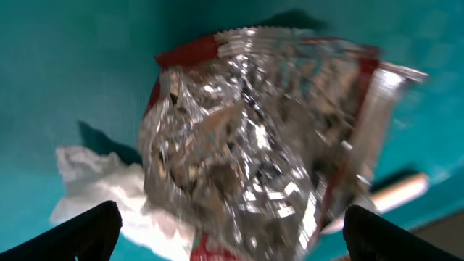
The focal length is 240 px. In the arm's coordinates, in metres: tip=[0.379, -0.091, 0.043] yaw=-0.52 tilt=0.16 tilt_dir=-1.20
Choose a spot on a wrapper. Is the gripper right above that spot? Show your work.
Wrapper: at (264, 122)
Where the gripper would land: (227, 192)
Error right in the picture ~ 0.017 m
Error up in the picture ~ 0.029 m
Picture right, in the arm's axes = (cos(yaw), sin(yaw)) = (cos(-0.52), sin(-0.52)) = (0.868, -0.497)
Picture up, in the arm's axes = (-sin(yaw), cos(yaw)) = (0.497, 0.868)
Move = error right * picture right + error up * picture up = 0.017 * (0.868, -0.497) + 0.029 * (0.497, 0.868) = (0.029, 0.017) m
New position = tip + move = (0.379, -0.091) + (0.029, 0.017) = (0.408, -0.074) m
Distance to move = sqrt(0.029**2 + 0.017**2) = 0.034 m
Lined up (within 0.02 m)? 0.034 >= 0.02, so no
